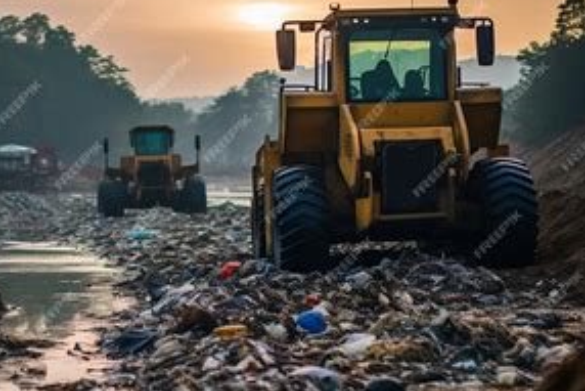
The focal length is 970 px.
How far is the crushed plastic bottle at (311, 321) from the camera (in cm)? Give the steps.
Opposite edges: (294, 321), (328, 321)
Real span ≈ 28.2 cm
Span in the image = 328 - 294 = 34 px
Depth = focal length * real span / span in the image = 970 * 28.2 / 34 = 804.5 cm
